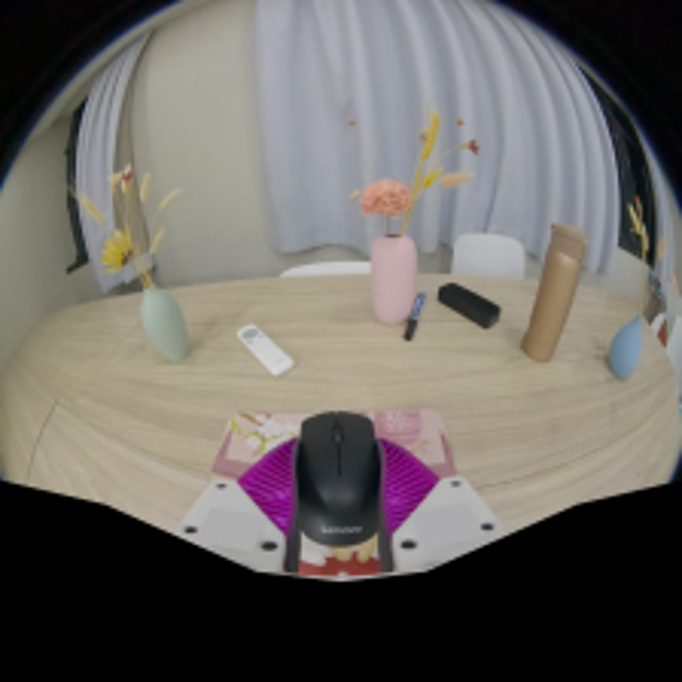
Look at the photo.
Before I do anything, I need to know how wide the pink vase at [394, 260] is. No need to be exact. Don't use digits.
Six centimetres.
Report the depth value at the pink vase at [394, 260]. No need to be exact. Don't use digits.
Thirty-six centimetres.
